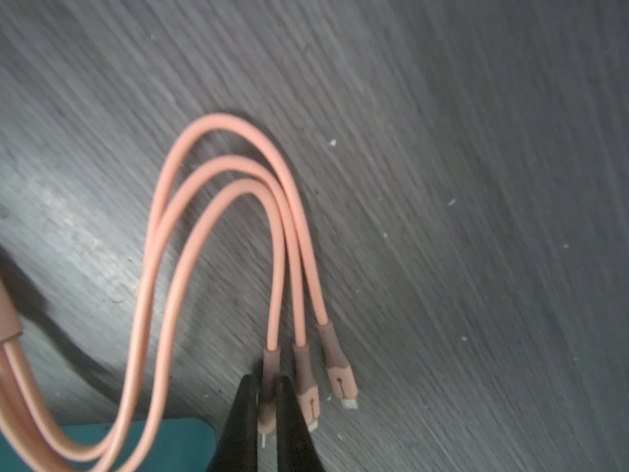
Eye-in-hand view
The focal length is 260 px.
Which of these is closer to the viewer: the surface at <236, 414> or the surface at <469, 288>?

surface at <236, 414>

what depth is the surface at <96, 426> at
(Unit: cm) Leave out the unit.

8.7

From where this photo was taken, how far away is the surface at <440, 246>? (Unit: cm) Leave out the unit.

9.8

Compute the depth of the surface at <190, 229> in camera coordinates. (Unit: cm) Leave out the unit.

7.7

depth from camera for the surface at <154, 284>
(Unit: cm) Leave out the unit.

6.6

